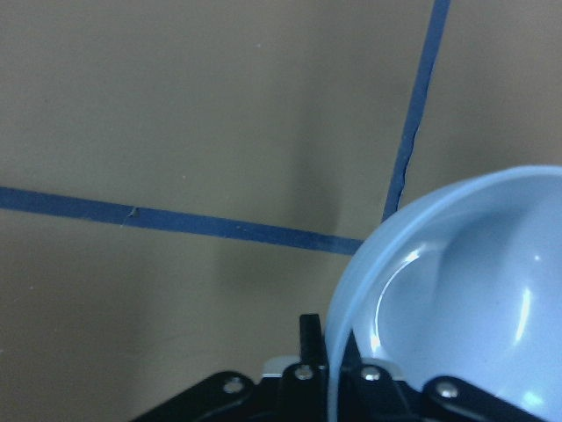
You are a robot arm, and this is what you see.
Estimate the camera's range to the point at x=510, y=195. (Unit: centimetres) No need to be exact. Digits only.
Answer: 16
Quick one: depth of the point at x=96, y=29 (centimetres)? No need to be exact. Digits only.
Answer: 19
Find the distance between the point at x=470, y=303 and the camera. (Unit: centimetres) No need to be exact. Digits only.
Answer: 18
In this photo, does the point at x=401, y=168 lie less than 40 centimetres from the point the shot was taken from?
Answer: yes
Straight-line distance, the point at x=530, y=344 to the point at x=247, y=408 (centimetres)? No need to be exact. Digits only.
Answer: 14
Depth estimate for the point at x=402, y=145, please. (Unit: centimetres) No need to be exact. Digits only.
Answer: 24
